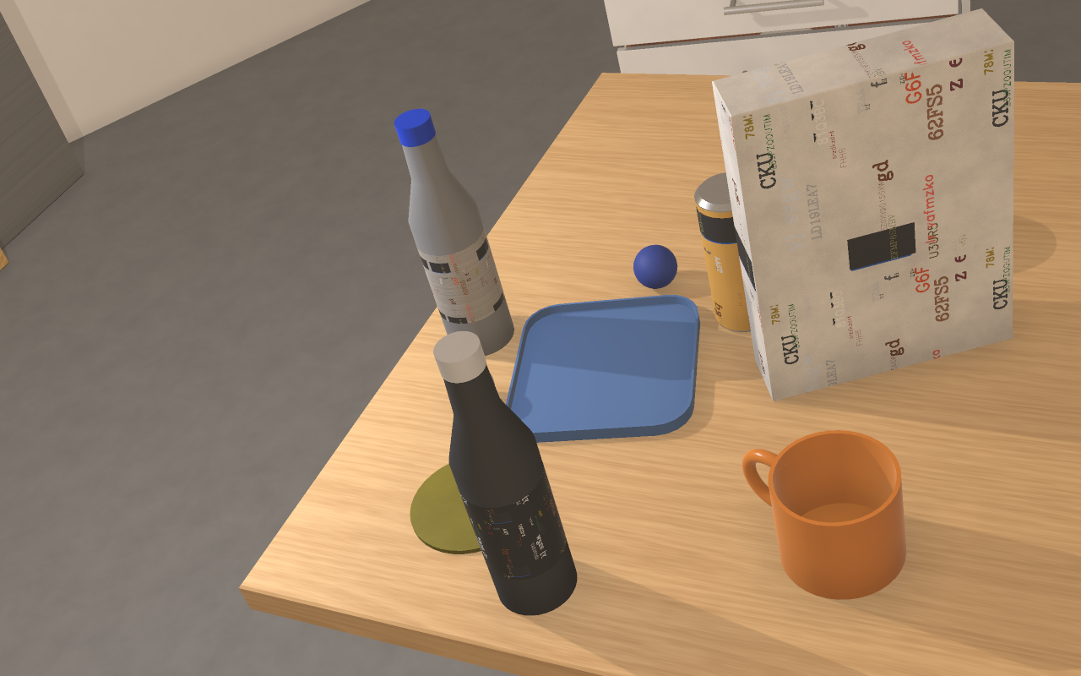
In the real scene, the tray at pixel (607,368) and the ball at pixel (655,266) are separated by 4.3 inches, point to point.
In the real scene, the surface at (740,269) and the mug at pixel (834,493) are separated by 8.6 inches, point to point.
In the real scene, the bottle at pixel (503,485) and the surface at (518,409) are separated by 10.0 inches, point to point.
